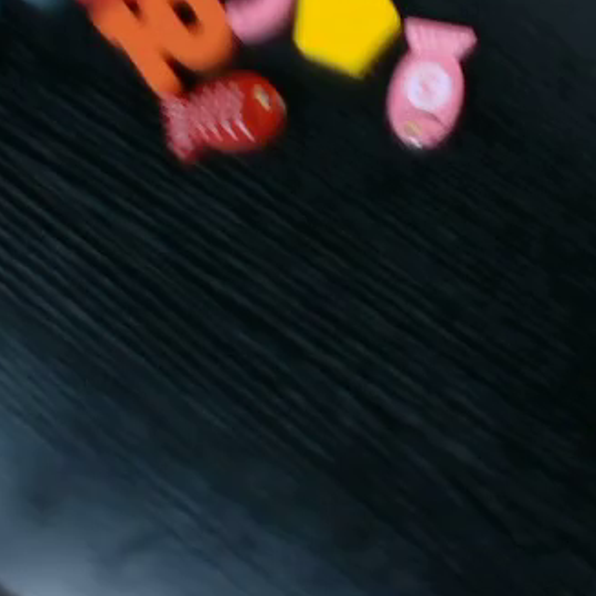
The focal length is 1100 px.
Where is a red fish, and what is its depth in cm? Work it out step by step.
Location: (231, 116)
Edge pixels: (164, 127), (283, 104)
Size in the image = √((283 - 164)² + (127 - 104)²) = 121 px
Real size ≈ 4.2 cm
Depth = focal length · real size / size in the image = 1100 · 4.2 / 121 = 38.2 cm
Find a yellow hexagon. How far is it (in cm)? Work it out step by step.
Location: (346, 21)
Edge pixels: (297, 17), (399, 17)
Size in the image = 399 - 297 = 102 px
Real size ≈ 3.4 cm
Depth = focal length · real size / size in the image = 1100 · 3.4 / 102 = 36.7 cm
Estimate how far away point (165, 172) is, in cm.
38.8
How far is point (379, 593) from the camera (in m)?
0.385
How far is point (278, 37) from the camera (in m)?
0.382
